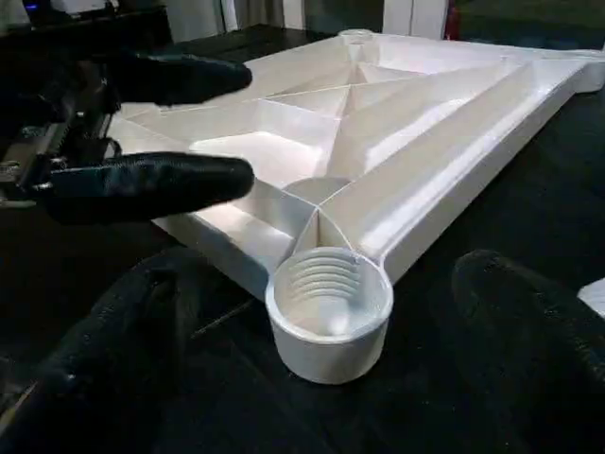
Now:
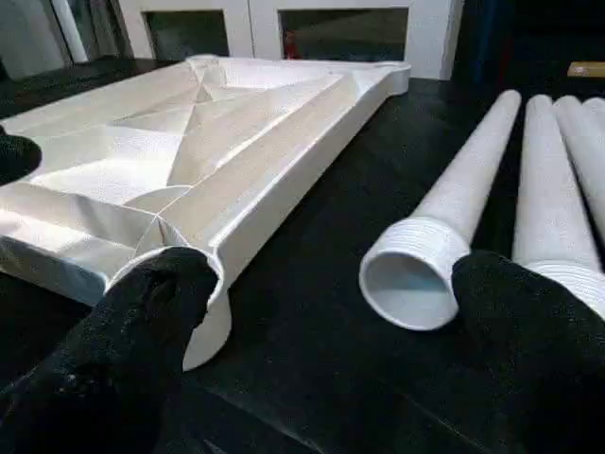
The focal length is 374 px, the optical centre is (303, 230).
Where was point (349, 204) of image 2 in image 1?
[525, 225]
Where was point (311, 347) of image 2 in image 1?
[480, 399]
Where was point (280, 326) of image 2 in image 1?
[441, 362]
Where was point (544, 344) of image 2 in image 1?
on the gripper
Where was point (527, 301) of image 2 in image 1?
on the gripper
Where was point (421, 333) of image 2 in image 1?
out of view
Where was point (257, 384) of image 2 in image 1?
[415, 427]
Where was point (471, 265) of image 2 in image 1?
on the gripper
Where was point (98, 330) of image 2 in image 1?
on the gripper
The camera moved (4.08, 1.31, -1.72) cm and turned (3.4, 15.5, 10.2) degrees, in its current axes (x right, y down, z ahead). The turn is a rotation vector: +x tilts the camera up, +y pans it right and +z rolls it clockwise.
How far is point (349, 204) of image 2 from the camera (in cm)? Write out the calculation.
Same point in image 1: (525, 225)
Lens distortion: small
Corrected for the turn = (525, 225) rotated by (-3.4, -15.5, -10.2) degrees = (403, 220)
Shift in x = 403 - 349 = 54 px
Pixels from centre = 403 - 303 = 100 px
Depth = (focal length × move right - pixels from centre × move ahead) / shift = (374 × 4.08 - 100 × (-1.72)) / 54 = (1525.92 - (-172)) / 54 = 1697.92 / 54 = 31.4 cm
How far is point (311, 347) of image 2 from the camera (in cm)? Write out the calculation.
Same point in image 1: (480, 399)
Lens distortion: small
Corrected for the turn = (480, 399) rotated by (-3.4, -15.5, -10.2) degrees = (397, 386)
Shift in x = 397 - 311 = 86 px
Pixels from centre = 397 - 303 = 94 px
Depth = (focal length × move right - pixels from centre × move ahead) / shift = (374 × 4.08 - 94 × (-1.72)) / 86 = (1525.92 - (-161.68)) / 86 = 1687.6 / 86 = 19.6 cm
